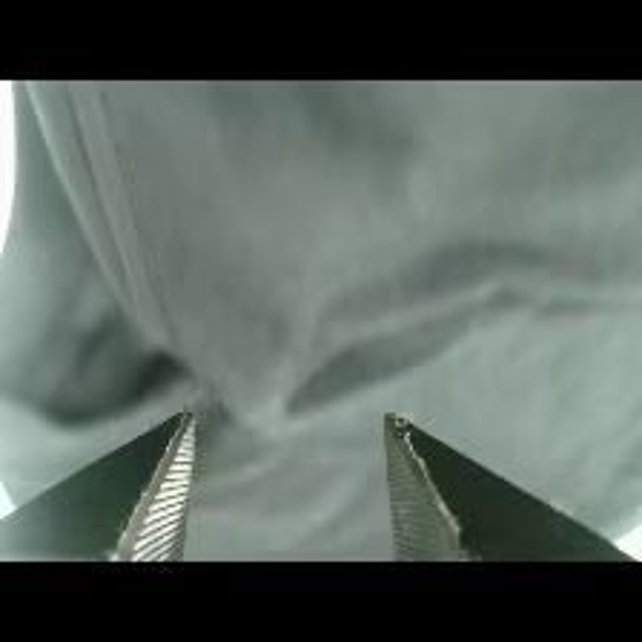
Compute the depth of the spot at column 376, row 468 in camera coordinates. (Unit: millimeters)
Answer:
Depth: 279 millimeters.
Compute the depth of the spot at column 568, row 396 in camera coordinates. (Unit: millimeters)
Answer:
Depth: 303 millimeters.
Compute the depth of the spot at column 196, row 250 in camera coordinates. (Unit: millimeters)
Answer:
Depth: 182 millimeters.
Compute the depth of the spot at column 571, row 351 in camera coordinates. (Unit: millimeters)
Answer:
Depth: 281 millimeters.
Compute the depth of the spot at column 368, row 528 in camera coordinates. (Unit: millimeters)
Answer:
Depth: 305 millimeters.
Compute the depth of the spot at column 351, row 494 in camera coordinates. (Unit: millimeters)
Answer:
Depth: 283 millimeters.
